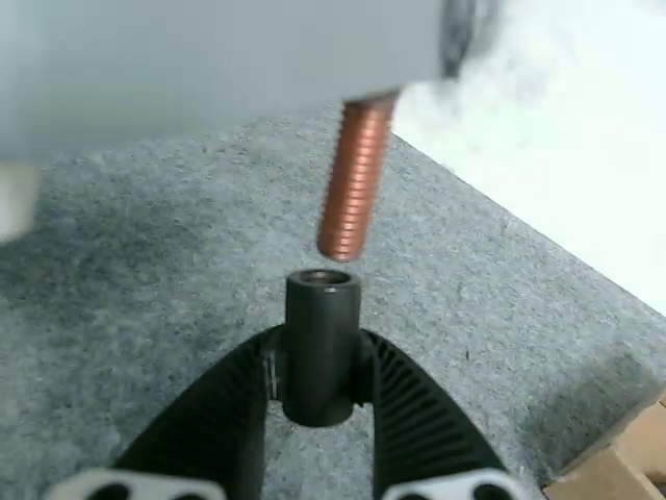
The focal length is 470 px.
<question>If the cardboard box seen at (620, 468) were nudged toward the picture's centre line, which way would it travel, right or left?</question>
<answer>Left.</answer>
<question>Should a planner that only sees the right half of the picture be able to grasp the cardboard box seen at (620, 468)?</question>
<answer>Yes.</answer>
